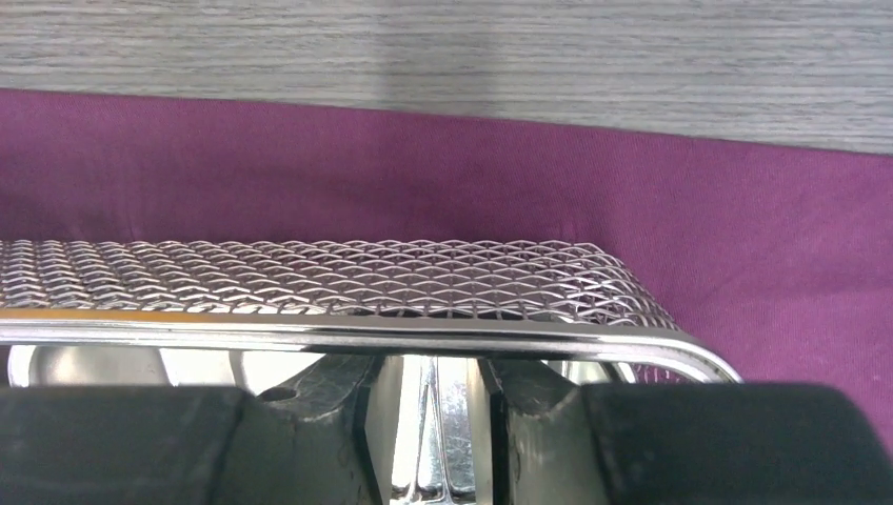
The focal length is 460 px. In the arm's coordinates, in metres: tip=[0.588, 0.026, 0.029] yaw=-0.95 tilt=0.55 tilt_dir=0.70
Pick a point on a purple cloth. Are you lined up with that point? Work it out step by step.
Purple cloth: pixel (746, 225)
Spot straight below the gripper: (433, 301)
Gap right in the picture ≈ 0.099 m
Gap up in the picture ≈ 0.030 m
Picture right, in the arm's axes = (cos(yaw), sin(yaw)) = (cos(-0.95), sin(-0.95)) = (0.582, -0.813)
Picture up, in the arm's axes = (-sin(yaw), cos(yaw)) = (0.813, 0.582)
Move = gap right × picture right + gap up × picture up = 0.099 × (0.582, -0.813) + 0.030 × (0.813, 0.582) = (0.082, -0.063) m
Goal = tip + move = (0.588, 0.026) + (0.082, -0.063) = (0.670, -0.037) m
Distance to move = √(0.082² + (-0.063)²) = 0.103 m
Lined up (within 0.02 m)? 0.103 ≥ 0.02, so no
